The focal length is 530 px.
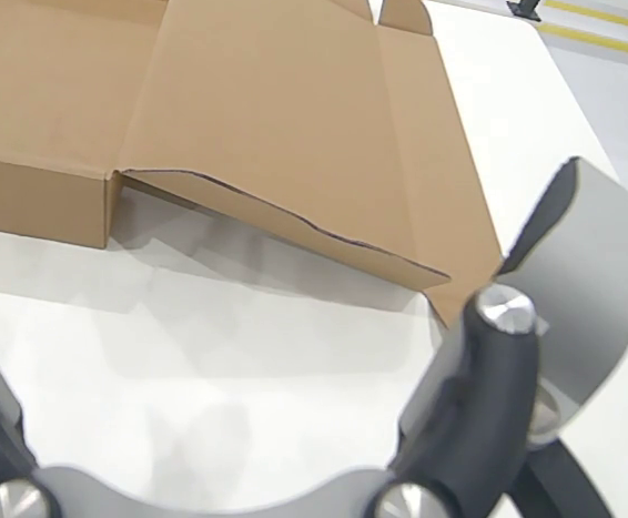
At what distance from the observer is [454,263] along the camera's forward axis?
374 mm

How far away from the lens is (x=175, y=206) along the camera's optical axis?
0.335 metres

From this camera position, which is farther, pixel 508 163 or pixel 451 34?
pixel 451 34

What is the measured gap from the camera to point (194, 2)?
364mm

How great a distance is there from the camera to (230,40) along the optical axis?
36.3 centimetres

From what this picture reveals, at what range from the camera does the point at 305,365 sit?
1.009 ft

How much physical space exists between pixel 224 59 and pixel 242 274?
0.149m

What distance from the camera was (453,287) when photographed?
1.183 feet

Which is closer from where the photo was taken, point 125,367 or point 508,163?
point 125,367

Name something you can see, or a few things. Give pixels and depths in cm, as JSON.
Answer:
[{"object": "table", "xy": [621, 490], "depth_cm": 32.5}]

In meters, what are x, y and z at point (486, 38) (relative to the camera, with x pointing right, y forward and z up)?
(0.185, 0.568, 0.233)

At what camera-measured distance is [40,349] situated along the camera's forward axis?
0.265 m

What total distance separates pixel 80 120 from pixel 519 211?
0.332 metres

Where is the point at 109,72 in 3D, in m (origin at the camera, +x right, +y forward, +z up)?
(-0.157, 0.384, 0.144)

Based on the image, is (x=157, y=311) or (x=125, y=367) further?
(x=157, y=311)

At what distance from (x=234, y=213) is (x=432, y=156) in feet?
0.685

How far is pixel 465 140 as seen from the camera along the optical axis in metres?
0.454

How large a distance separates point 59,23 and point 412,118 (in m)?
0.309
